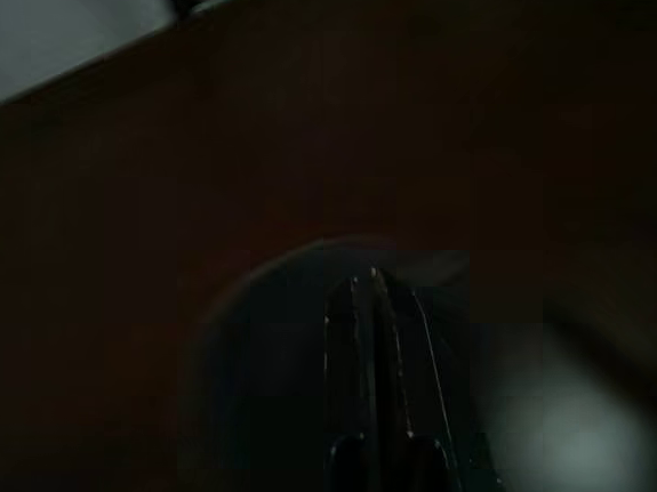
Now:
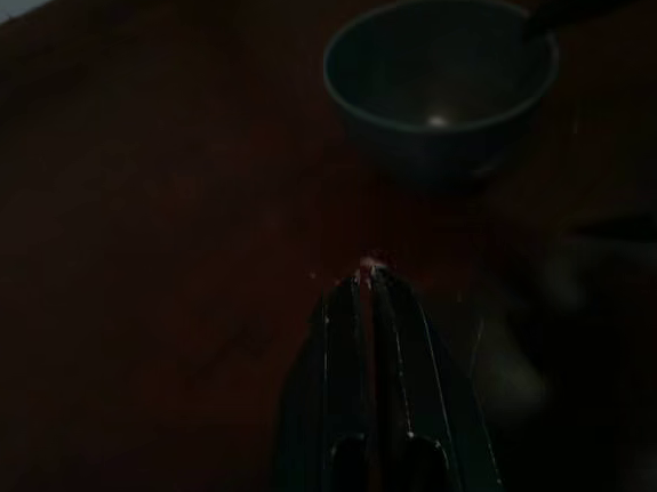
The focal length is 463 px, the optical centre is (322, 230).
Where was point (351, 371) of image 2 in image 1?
on the gripper
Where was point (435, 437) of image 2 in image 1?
on the gripper
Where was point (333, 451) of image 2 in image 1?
on the gripper
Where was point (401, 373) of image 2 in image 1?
on the gripper
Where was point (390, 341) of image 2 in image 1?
on the gripper
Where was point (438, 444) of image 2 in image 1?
on the gripper
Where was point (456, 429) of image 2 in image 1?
on the gripper
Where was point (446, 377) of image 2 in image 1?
on the gripper
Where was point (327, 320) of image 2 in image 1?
on the gripper
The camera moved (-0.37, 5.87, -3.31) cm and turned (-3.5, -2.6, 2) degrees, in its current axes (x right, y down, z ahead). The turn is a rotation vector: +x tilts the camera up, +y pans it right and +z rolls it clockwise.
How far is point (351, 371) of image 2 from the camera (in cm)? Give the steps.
Match in image 1: it moves with the camera, so can't triangulate
Depth ≈ 7.3 cm
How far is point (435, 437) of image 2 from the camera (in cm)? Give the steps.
Match in image 1: it moves with the camera, so can't triangulate
Depth ≈ 6.4 cm
